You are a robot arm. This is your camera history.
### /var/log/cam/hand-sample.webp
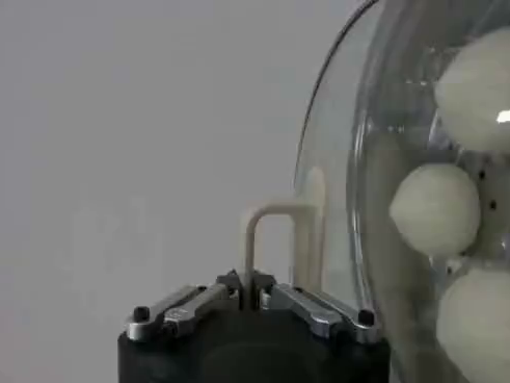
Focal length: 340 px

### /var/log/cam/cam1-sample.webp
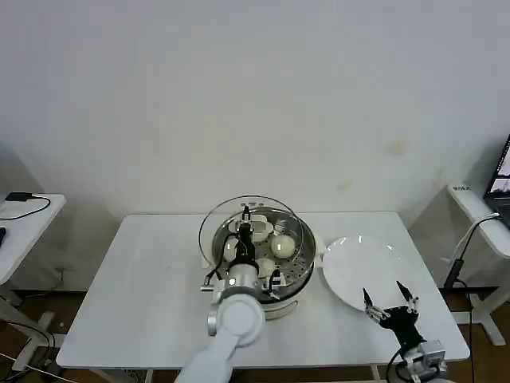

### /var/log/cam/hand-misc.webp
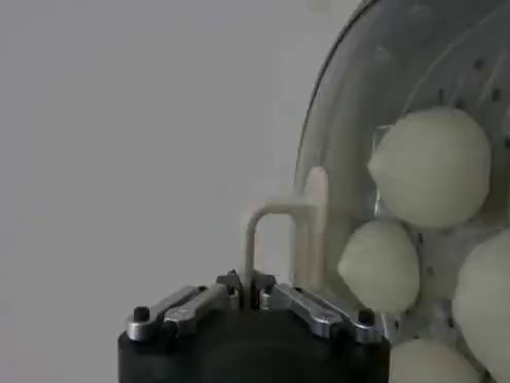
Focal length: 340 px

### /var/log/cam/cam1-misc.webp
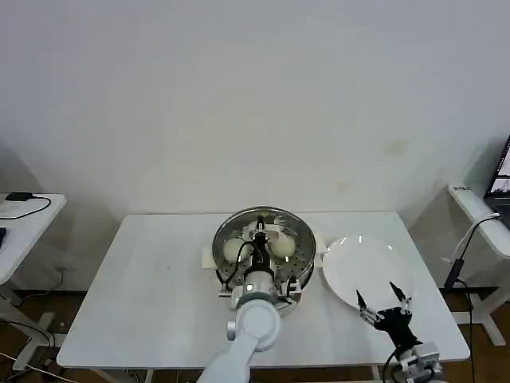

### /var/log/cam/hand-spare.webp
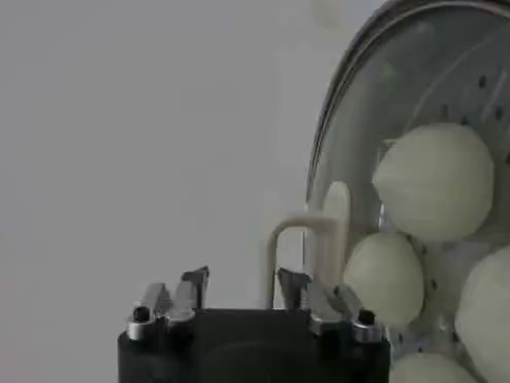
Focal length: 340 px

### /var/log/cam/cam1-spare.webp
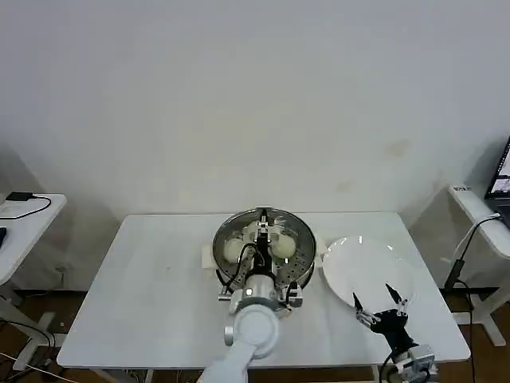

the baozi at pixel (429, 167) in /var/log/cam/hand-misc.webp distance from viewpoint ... 20.2cm
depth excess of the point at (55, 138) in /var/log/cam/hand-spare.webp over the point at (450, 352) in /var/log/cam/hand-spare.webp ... 24.3cm
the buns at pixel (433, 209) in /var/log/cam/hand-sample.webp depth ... 26.8cm
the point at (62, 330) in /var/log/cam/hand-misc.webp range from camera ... 50.0cm
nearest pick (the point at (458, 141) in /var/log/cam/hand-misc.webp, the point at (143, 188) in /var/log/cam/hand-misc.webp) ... the point at (458, 141) in /var/log/cam/hand-misc.webp
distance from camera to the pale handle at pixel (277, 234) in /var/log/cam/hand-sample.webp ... 53.8cm
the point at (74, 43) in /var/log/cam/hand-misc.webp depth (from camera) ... 47.0cm
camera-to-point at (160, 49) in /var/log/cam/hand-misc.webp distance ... 48.7cm
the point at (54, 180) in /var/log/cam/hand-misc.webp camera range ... 48.1cm
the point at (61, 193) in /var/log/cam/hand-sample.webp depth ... 49.7cm
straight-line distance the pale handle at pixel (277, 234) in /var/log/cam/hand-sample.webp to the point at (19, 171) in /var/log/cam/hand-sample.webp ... 40.2cm
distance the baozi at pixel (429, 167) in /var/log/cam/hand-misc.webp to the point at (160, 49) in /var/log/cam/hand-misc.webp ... 41.8cm
